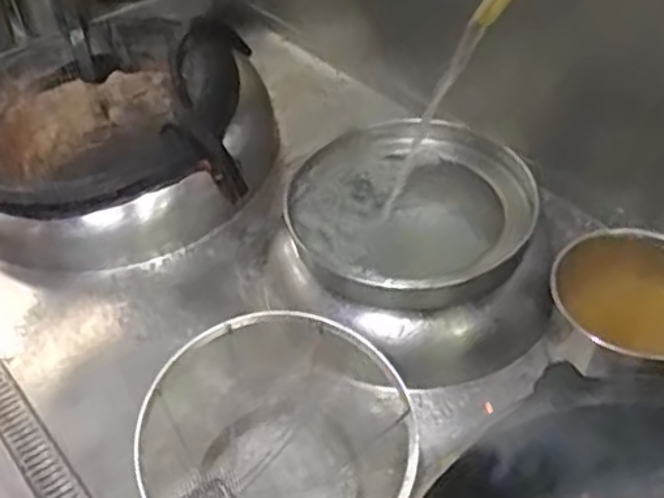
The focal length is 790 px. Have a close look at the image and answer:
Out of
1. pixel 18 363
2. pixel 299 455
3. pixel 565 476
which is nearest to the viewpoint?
pixel 565 476

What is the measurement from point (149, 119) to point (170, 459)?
0.74m

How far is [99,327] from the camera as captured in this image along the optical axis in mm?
1065

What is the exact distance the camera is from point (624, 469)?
0.70 meters

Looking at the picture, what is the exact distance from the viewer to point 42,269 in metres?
1.16

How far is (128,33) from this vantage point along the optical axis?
1404 mm

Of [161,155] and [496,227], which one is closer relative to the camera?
[496,227]

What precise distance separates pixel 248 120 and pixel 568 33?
1.676 feet

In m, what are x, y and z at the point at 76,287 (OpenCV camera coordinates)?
(-0.368, 0.055, 1.128)

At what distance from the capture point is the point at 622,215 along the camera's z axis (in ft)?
3.71

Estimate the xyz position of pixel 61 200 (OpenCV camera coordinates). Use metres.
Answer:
(-0.387, -0.070, 1.122)

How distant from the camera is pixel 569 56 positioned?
49.47 inches

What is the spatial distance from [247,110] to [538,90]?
1.539 ft

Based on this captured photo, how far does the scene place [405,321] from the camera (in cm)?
95.1

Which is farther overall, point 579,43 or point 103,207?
point 579,43

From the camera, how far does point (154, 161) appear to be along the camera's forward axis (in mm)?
1122

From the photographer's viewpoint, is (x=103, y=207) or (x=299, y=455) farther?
(x=103, y=207)

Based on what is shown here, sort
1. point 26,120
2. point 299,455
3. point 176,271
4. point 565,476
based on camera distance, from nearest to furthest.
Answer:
point 565,476, point 299,455, point 176,271, point 26,120

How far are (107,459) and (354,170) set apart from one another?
485mm

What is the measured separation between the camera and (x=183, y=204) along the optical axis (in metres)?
1.15

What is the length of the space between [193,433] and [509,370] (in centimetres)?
38.6

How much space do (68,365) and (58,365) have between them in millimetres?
15

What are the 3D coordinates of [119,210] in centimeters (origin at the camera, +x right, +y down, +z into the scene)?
(-30.3, -5.5, 111.8)
